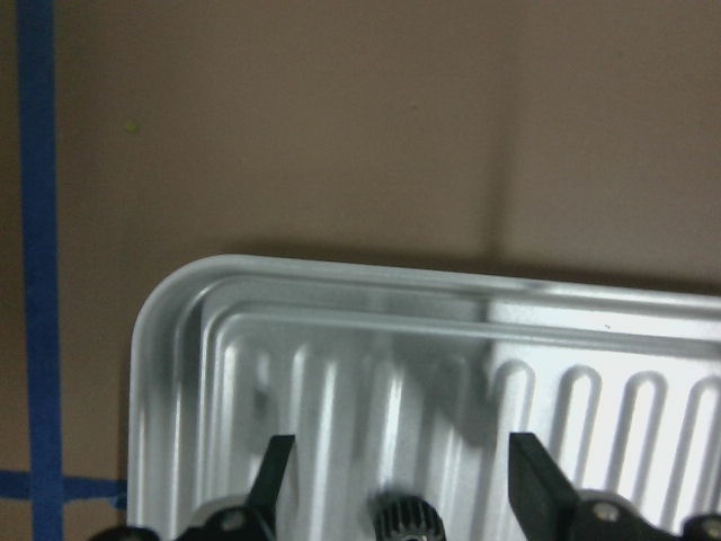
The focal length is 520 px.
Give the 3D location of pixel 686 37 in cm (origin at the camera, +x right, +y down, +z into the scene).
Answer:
(9.1, -6.5, 14.6)

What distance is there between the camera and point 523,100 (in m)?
0.15

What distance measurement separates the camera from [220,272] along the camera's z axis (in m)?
0.15

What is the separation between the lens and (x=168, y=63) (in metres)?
0.14

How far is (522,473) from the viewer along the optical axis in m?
0.14

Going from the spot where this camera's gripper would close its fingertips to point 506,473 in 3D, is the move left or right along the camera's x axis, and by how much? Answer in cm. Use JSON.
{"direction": "right", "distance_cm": 3.3}

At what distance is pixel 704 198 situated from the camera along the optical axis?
0.502 ft

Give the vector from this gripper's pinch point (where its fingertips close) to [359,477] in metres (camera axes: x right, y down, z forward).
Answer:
(-0.013, 0.007, 0.004)

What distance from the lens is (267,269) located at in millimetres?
147

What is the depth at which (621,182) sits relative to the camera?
152 millimetres

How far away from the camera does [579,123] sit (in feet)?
0.49

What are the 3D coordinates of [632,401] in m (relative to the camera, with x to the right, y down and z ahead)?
(0.083, 0.041, 0.161)

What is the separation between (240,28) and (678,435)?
0.18 meters

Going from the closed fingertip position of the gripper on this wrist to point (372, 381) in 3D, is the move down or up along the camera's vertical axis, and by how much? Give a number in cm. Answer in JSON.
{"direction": "up", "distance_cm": 2.4}

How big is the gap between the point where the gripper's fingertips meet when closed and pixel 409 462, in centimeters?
0.5

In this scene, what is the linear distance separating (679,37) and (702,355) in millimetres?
93

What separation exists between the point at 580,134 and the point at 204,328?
122 mm

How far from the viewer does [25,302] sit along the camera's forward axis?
154mm

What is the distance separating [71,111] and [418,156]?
0.321 ft

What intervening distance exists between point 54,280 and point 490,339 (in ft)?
0.43

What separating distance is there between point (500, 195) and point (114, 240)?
0.11m

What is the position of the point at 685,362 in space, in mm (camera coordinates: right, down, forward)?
(99, 28, 160)
